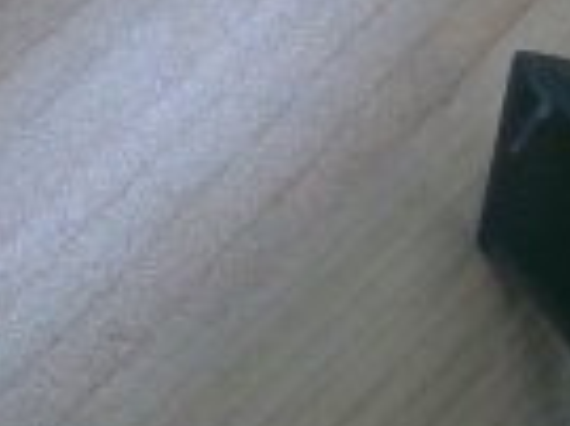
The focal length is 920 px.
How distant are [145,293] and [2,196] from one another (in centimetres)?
2.0

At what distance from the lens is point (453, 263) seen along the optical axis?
11.3 centimetres

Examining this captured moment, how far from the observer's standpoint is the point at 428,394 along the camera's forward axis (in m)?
0.108

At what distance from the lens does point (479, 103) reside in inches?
4.78

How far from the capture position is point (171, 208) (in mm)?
107

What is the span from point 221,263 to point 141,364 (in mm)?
15

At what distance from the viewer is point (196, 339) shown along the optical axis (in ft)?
0.339

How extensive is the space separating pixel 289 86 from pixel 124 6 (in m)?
0.023

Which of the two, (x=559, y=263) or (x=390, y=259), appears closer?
(x=559, y=263)

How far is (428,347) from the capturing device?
109 millimetres

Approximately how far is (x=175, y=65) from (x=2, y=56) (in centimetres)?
2.2

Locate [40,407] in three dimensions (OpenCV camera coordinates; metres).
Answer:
(-0.026, 0.021, 0.097)

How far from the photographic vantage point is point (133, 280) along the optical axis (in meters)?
0.104

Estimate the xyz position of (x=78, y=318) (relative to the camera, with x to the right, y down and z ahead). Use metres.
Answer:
(-0.023, 0.012, 0.101)

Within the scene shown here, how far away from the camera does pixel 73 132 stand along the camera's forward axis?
0.352 feet

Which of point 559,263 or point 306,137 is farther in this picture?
point 306,137

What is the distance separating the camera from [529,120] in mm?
88

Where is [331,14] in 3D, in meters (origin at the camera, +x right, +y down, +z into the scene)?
(0.006, -0.026, 0.121)
